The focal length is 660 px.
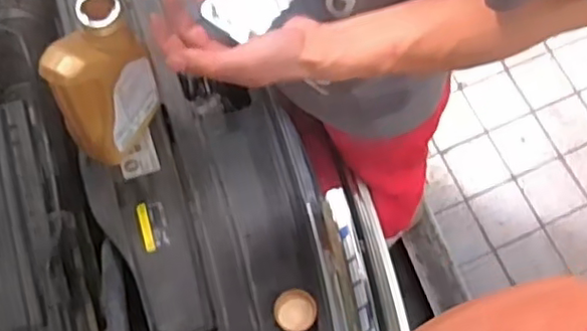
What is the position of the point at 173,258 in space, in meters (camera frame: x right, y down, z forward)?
(-0.144, 0.112, 0.807)

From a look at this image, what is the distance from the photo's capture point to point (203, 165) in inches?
34.24

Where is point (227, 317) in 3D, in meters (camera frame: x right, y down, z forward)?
(-0.078, 0.183, 0.800)

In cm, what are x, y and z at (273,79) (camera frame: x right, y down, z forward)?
(-1.7, -7.6, 58.6)

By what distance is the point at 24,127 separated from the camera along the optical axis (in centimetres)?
88.6

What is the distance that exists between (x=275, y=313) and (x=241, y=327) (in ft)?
0.14

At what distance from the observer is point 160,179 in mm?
844

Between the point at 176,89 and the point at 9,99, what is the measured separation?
22.5cm

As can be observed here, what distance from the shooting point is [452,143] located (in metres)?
1.80

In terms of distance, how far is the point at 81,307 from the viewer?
0.88 metres

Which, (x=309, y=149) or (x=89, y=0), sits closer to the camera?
(x=89, y=0)

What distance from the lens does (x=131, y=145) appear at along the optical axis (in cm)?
85.2

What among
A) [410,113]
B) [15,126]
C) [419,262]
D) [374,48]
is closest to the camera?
[374,48]

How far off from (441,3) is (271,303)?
0.42 meters

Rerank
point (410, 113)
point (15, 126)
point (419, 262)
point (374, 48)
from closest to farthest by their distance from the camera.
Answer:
point (374, 48) → point (410, 113) → point (15, 126) → point (419, 262)

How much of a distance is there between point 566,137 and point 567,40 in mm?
314

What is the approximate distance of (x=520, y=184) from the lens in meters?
1.76

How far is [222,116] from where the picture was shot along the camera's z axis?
91.1 centimetres

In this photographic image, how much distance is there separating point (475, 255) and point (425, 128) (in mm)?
832

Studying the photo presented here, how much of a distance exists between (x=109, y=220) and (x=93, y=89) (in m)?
0.20

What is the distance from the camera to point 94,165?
2.799ft

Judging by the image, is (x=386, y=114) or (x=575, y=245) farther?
(x=575, y=245)
